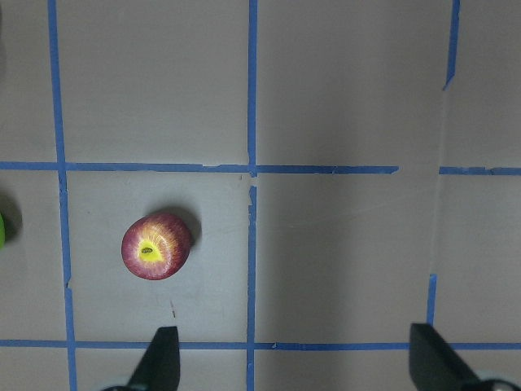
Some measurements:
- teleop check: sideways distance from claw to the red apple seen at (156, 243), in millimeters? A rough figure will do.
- That's 134 mm left.
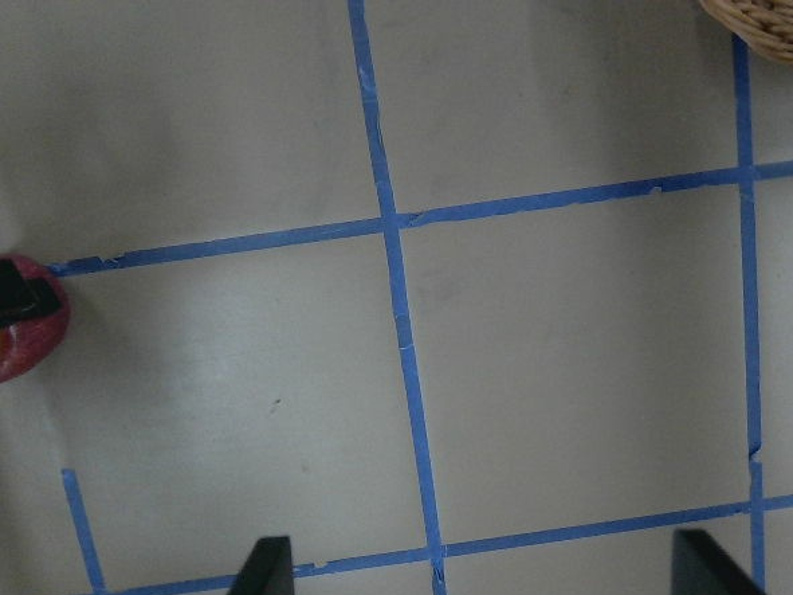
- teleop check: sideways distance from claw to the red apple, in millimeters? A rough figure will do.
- That's 245 mm left.
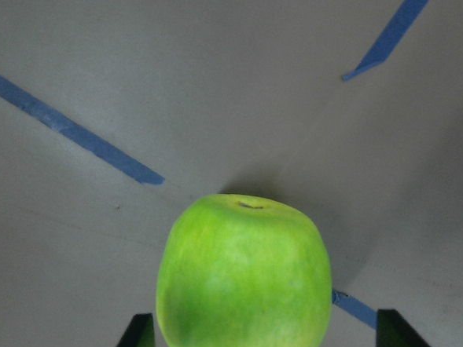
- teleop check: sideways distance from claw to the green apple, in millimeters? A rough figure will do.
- That's 9 mm left.
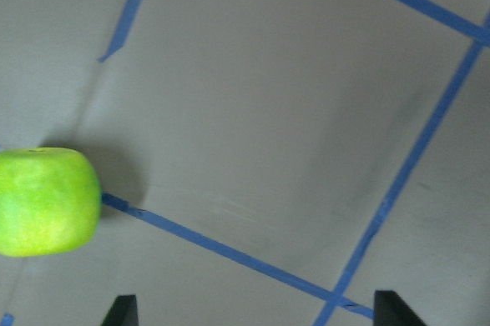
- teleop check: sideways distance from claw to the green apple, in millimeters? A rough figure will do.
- That's 131 mm left.
